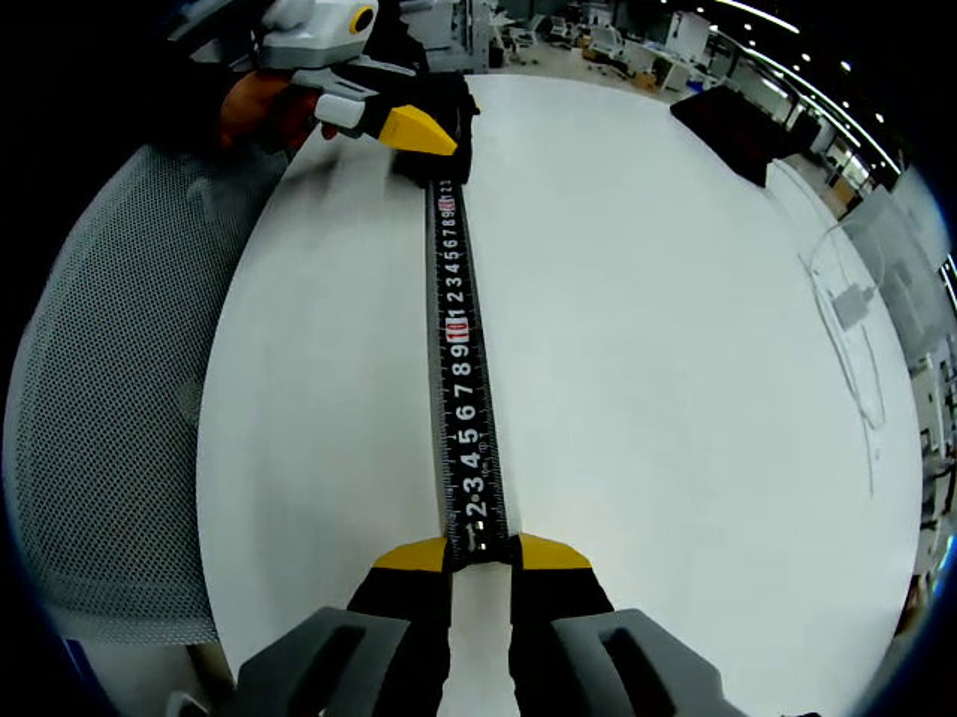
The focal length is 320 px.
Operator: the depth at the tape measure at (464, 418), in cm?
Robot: Somewhere near 12.0 cm.
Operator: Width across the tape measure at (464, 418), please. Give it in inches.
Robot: That'd be about 0.9 in.
